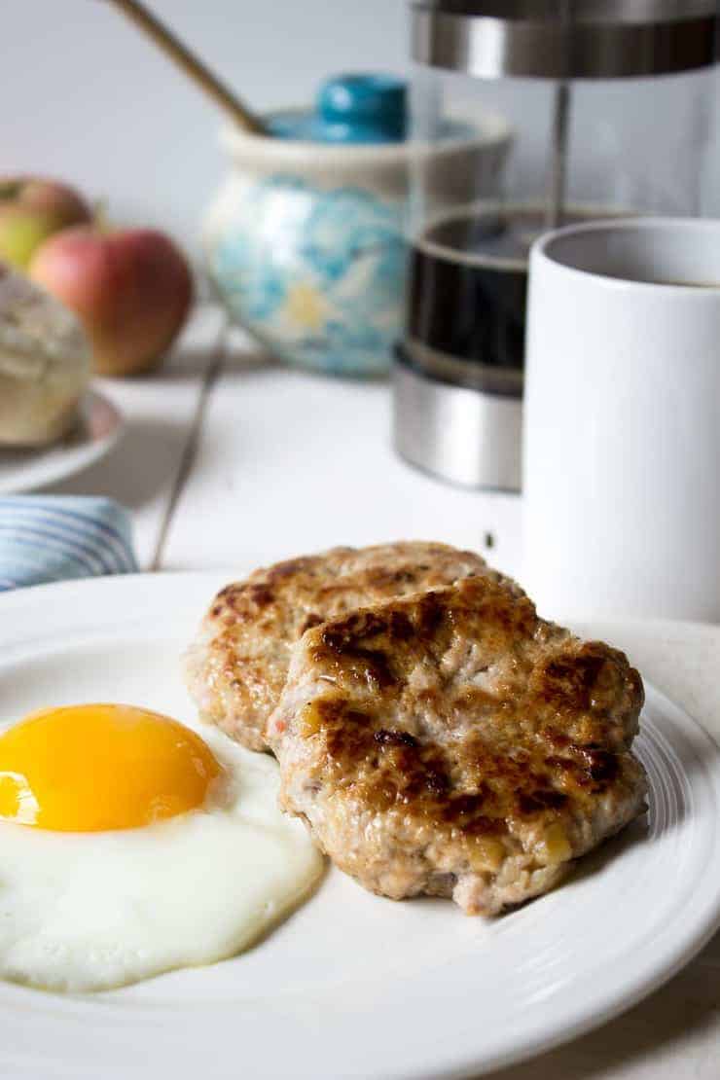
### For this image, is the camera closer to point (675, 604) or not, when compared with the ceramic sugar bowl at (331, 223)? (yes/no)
Yes

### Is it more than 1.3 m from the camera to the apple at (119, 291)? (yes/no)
No

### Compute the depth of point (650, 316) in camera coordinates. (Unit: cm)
About 60.6 cm

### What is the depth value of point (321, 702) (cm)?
About 53.8 cm

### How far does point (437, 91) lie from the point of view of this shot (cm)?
About 78.0 cm

